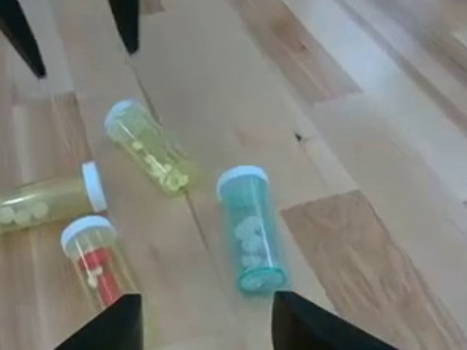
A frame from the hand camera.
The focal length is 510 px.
Operator: If the robot pushed the pale teal pill bottle at <242, 188> sideways toward the yellowish bottle at <133, 128>, would it push to the right or left, as seen by the camera? Answer in JSON.
Robot: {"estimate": "left"}
Operator: As the camera sees it, on which side, left or right, is the pale teal pill bottle at <242, 188> free to be touched without a sideways swipe also catching the yellowish bottle at <133, 128>? Answer in JSON.
Robot: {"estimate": "right"}
Operator: Viewing this photo on a small screen that starts at the top and scrolls down, which of the yellowish bottle at <133, 128> or the pale teal pill bottle at <242, 188> comes into view first? Answer in JSON.
Robot: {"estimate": "the yellowish bottle"}
Operator: If a waterline drawn on the image rose steadily from its bottom edge, which of the yellowish bottle at <133, 128> or the pale teal pill bottle at <242, 188> would it reach last? Answer in JSON.
Robot: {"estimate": "the yellowish bottle"}
